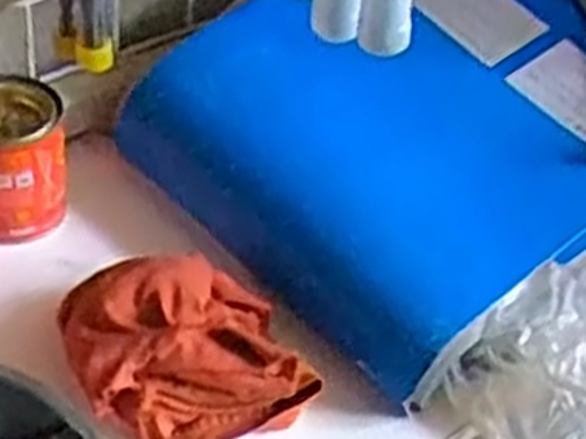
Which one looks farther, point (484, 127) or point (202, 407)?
point (484, 127)

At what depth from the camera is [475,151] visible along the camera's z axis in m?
0.602

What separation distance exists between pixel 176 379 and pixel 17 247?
0.459ft

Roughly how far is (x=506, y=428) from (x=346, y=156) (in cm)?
15.9

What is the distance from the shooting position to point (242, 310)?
0.545m

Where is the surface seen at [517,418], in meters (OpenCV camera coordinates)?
(0.106, 0.094, 0.530)

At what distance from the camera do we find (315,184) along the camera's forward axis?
0.571m

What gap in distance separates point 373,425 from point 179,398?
95 millimetres

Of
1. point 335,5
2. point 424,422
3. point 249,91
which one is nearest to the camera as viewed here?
point 335,5

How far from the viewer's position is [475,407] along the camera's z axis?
0.533 metres

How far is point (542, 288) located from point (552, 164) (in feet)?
0.265

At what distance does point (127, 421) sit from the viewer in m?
0.488

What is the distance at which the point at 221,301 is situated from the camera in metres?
0.542

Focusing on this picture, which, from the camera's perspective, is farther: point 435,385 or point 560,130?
point 560,130

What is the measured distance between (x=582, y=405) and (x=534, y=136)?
0.529 feet

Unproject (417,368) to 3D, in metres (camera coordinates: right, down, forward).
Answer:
(0.058, 0.069, 0.524)

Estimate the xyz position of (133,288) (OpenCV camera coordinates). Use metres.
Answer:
(-0.072, 0.032, 0.521)

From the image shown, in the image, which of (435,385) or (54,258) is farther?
(54,258)

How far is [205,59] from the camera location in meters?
0.609

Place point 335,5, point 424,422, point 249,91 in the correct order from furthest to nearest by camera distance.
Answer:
point 249,91
point 424,422
point 335,5

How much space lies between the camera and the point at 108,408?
0.489 metres

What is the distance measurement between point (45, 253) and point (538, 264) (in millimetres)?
248

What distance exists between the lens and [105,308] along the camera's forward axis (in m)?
0.512
